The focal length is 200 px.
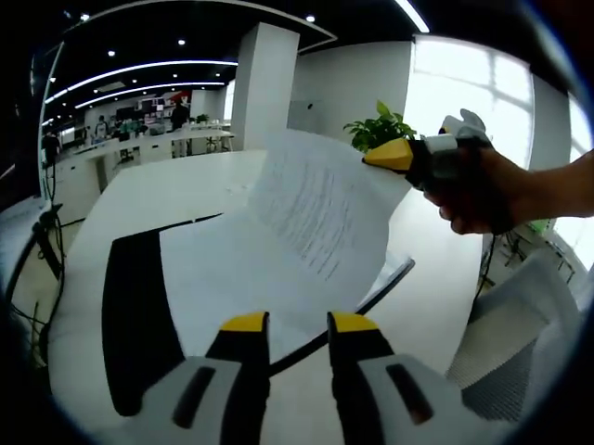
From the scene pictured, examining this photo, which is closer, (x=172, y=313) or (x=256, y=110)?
(x=172, y=313)

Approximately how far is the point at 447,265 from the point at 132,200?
0.800m

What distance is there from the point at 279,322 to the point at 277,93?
311.7 centimetres

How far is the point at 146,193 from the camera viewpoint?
439mm

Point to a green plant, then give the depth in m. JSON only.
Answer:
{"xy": [380, 129], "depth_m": 0.818}

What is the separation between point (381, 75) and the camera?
2047 millimetres

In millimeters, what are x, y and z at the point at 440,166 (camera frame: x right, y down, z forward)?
(132, -52, 142)

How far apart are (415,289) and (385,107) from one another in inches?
36.61

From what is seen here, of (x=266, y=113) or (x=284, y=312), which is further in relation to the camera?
(x=266, y=113)

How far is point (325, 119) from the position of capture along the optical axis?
2.988 metres

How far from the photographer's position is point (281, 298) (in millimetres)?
221

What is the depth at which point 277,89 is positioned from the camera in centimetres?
246.5

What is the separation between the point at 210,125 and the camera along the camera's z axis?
4310 mm

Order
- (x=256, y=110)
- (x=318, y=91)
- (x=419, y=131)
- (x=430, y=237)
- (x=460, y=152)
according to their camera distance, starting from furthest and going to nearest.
(x=318, y=91), (x=256, y=110), (x=419, y=131), (x=430, y=237), (x=460, y=152)

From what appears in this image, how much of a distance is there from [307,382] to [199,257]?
226 mm

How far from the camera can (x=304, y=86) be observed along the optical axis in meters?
3.138

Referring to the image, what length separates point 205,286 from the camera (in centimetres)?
22.2

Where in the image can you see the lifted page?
(316, 214)

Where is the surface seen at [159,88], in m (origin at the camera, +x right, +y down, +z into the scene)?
(-4.824, -4.617, 4.182)
